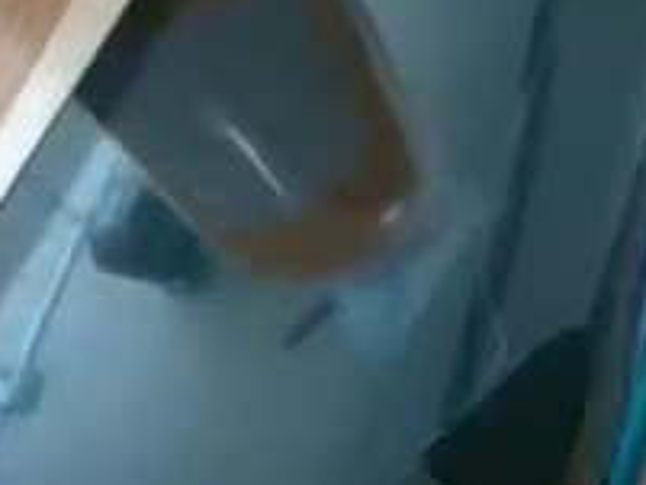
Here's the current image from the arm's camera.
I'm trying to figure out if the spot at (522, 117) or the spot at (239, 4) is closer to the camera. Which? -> the spot at (522, 117)
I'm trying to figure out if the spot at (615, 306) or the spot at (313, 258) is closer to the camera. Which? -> the spot at (615, 306)
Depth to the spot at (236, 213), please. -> 18.6 cm
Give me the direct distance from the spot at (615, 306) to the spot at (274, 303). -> 5.5 cm
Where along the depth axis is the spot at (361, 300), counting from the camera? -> 16.9 cm
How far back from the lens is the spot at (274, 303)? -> 17.4 cm
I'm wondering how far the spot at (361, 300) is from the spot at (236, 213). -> 3.1 cm
